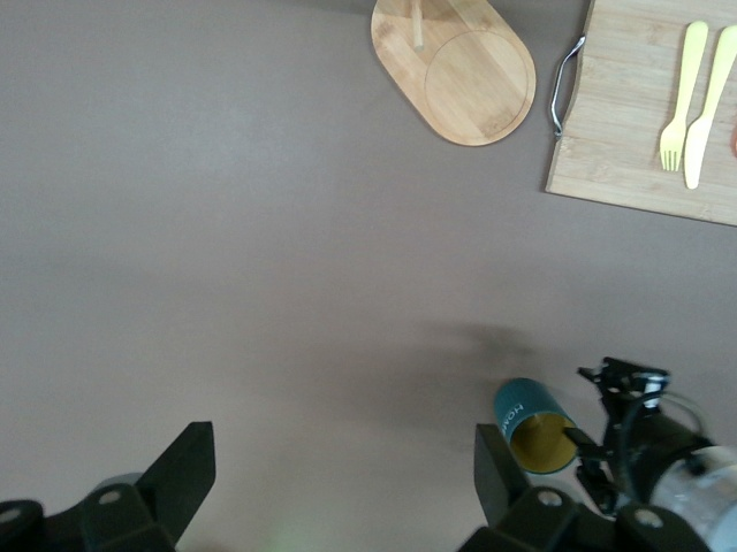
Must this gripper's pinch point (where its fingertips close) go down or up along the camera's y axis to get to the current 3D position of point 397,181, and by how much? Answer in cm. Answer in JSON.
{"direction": "up", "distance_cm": 18.6}

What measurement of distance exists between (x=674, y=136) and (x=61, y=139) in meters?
0.746

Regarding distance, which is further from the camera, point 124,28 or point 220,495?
point 220,495

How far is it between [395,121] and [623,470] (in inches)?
17.07

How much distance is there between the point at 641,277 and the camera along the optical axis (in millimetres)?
558

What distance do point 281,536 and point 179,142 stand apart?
0.570 m

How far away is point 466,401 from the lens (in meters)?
0.599

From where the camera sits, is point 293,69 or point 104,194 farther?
point 104,194

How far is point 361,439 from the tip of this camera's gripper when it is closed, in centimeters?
48.0

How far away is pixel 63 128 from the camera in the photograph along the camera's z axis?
563 mm

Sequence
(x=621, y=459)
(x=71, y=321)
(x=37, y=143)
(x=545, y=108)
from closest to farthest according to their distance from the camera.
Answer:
(x=621, y=459) < (x=545, y=108) < (x=37, y=143) < (x=71, y=321)

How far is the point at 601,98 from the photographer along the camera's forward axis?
50.8 cm

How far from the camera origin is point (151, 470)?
4.67 inches

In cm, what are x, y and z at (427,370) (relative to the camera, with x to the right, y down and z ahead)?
(7.4, 12.0, 59.5)

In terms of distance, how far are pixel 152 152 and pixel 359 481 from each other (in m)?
0.522

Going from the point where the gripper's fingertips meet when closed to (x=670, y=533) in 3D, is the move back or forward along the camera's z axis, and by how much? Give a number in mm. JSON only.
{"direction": "back", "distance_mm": 73}

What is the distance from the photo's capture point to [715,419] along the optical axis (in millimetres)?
585

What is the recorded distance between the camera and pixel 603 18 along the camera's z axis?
493 mm

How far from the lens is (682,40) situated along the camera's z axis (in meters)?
0.492

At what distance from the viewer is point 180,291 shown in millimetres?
593

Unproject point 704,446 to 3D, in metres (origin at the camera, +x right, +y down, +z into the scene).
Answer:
(0.250, 0.125, 0.333)

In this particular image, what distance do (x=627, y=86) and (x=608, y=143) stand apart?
0.064m

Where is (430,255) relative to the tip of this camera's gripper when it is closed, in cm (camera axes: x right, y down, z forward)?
(8.4, -9.4, 40.3)

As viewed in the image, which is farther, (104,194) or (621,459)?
(104,194)

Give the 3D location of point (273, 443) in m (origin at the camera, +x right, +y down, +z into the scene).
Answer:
(-0.138, 0.228, 0.625)

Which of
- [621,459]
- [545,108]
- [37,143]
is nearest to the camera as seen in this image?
[621,459]

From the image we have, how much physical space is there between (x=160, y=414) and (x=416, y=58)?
1.902 feet
